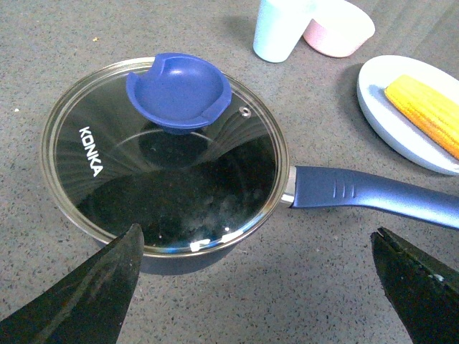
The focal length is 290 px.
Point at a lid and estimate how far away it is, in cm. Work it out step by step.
Location: (101, 175)
Endpoints: (44, 131), (283, 187)
Size in pixels = sqrt((283 - 44)^2 + (187 - 131)^2) = 245 px
Actual size ≈ 16.4 cm
Depth = focal length * actual size / size in pixels = 290 * 16.4 / 245 = 19.4 cm
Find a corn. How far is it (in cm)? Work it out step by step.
Location: (429, 110)
Endpoints: (419, 127), (444, 95)
Size in pixels = sqrt((444 - 419)^2 + (127 - 95)^2) = 41 px
Actual size ≈ 5.2 cm
Depth = focal length * actual size / size in pixels = 290 * 5.2 / 41 = 36.8 cm
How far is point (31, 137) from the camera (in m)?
0.273
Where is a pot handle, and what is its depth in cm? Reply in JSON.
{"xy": [320, 186], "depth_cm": 22.1}
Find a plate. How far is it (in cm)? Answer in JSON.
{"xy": [376, 115], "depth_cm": 39.6}
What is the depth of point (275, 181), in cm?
20.8
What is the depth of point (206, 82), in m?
0.177
